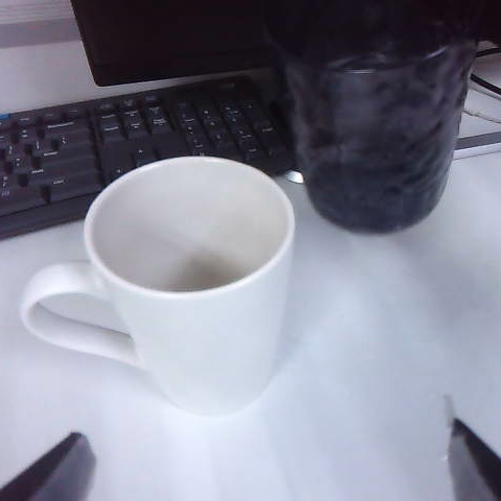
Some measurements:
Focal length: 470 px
[request] How far in front of the tool tip does the dark keyboard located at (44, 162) sit along the gripper's pointing direction, ignoring sideways offset in inches? Just the number.
[reply] 11.1
[request] Is the white cup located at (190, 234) on the gripper's right or left side?
[reply] left
[request] Robot self-check: advance 10 inches in gripper direction; still short of the white cup? (yes/no)
[reply] No.
